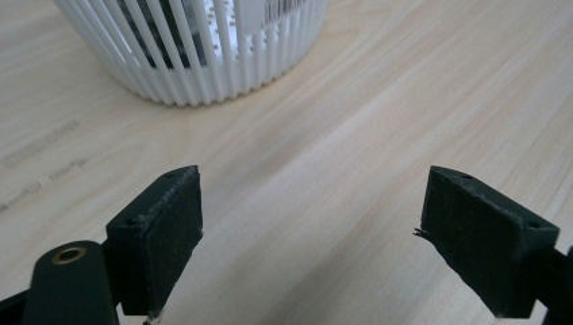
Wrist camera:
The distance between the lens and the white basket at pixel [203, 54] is 5.5 inches.
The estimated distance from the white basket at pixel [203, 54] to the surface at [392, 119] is 4.3 inches.
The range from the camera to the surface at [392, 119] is 6.8 inches.
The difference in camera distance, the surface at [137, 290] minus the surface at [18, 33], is -5.3 inches.
